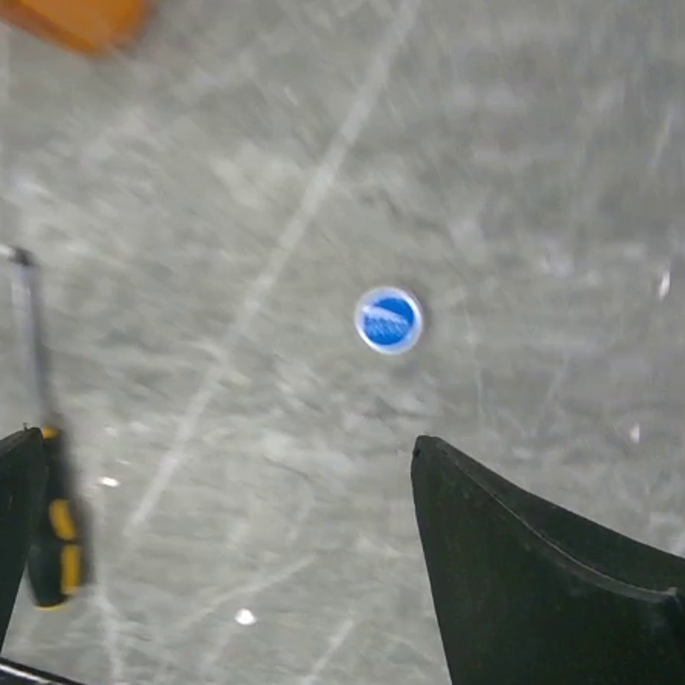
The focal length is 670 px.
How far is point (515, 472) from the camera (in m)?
0.32
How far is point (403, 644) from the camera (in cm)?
34.5
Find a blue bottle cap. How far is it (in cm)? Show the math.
Pixel: (390, 317)
Edges: (356, 321), (422, 321)
Span in the image = 422 − 356 = 66 px
Real span ≈ 3.0 cm
Depth = focal length × real span / span in the image = 670 × 3.0 / 66 = 30.5 cm
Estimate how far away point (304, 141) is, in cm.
31.8
